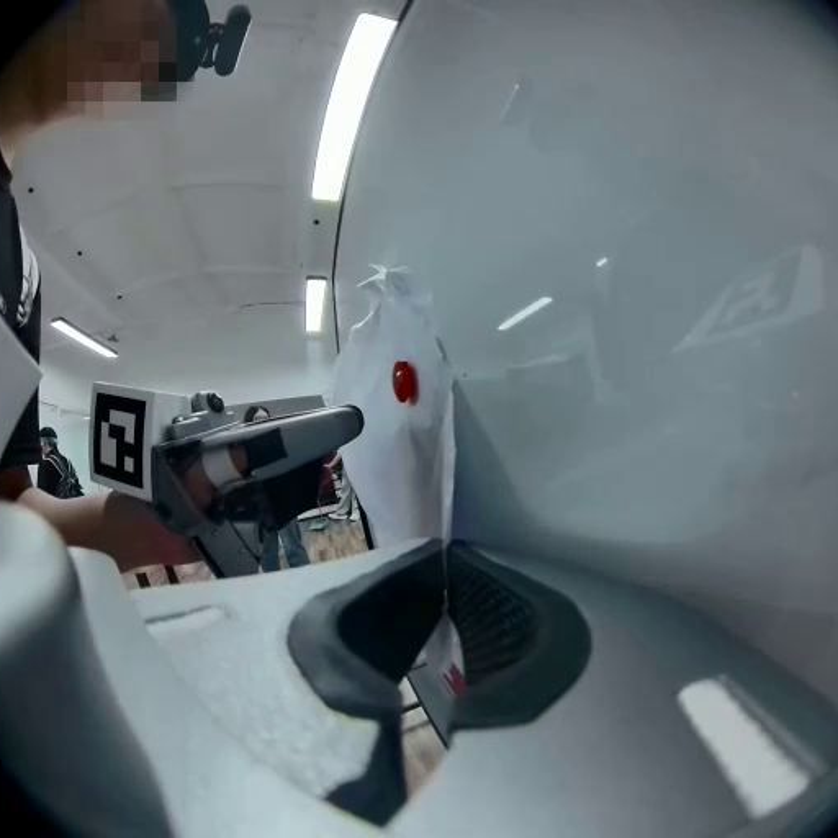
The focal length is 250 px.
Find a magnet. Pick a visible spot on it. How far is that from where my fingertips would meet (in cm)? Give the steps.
Where the fingertips would meet: at (433, 532), depth ≈ 10.7 cm
Magnet: at (401, 382), depth ≈ 16.7 cm
Forward = object depth - fingertip depth = 16.7 - 10.7 = 6.0 cm
Right of the fingertips ≈ -2.5 cm
Down from the fingertips ≈ -7.6 cm
Distance = sqrt(forward^2 + right^2 + down^2) = sqrt(6.0^2 + (-2.5)^2 + (-7.6)^2) = 10.0 cm
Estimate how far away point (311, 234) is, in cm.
235.4
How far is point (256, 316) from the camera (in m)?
3.39
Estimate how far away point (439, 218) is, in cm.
10.9
